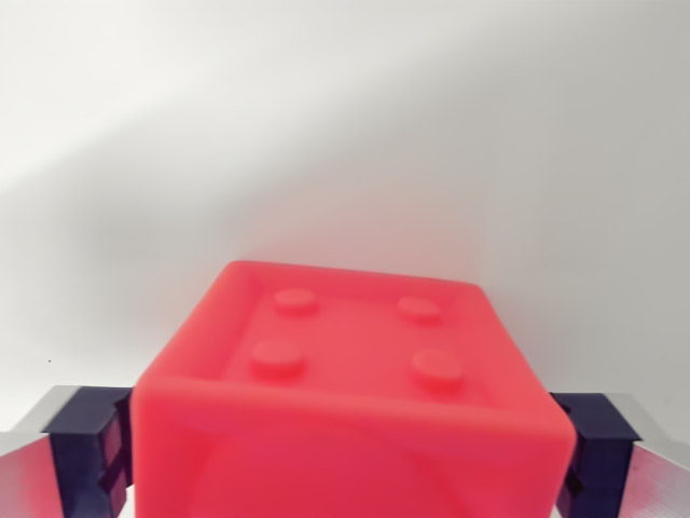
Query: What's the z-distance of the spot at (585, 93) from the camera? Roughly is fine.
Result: Its depth is about 10 centimeters.
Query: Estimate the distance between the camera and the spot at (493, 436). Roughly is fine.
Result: About 7 centimeters from the camera.
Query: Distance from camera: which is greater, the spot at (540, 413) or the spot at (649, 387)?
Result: Farther: the spot at (649, 387)
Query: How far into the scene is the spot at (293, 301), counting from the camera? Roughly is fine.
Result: Its depth is about 9 centimeters.
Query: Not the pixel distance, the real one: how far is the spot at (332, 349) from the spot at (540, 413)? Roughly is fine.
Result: 3 centimeters or so.
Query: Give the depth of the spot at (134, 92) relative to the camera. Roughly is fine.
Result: Looks like 10 centimeters.
